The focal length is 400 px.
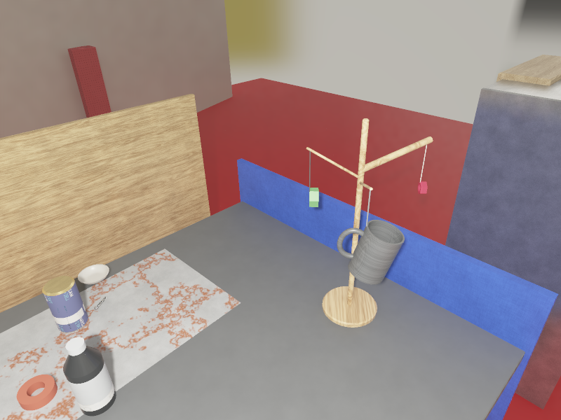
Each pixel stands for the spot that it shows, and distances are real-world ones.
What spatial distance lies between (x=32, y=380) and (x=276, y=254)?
644 mm

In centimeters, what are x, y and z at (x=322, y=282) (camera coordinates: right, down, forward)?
(11.0, 19.2, 105.6)

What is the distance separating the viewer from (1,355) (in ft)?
2.863

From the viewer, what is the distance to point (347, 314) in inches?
36.83

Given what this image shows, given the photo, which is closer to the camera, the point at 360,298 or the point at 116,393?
the point at 116,393

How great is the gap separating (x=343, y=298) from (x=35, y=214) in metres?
0.951

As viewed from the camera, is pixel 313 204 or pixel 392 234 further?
pixel 313 204

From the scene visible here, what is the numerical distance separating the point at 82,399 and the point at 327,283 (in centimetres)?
60.3

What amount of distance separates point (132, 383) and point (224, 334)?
0.210 meters

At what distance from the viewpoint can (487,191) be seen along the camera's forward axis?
142.2cm

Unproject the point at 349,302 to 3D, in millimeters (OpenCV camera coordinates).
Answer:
(166, 223, 957)

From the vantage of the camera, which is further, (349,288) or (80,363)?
(349,288)

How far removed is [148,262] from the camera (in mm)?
1147

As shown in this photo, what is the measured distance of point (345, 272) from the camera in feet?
3.568

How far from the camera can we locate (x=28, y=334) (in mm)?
923

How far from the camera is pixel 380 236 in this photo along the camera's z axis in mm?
732

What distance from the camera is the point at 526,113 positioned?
1.239 meters
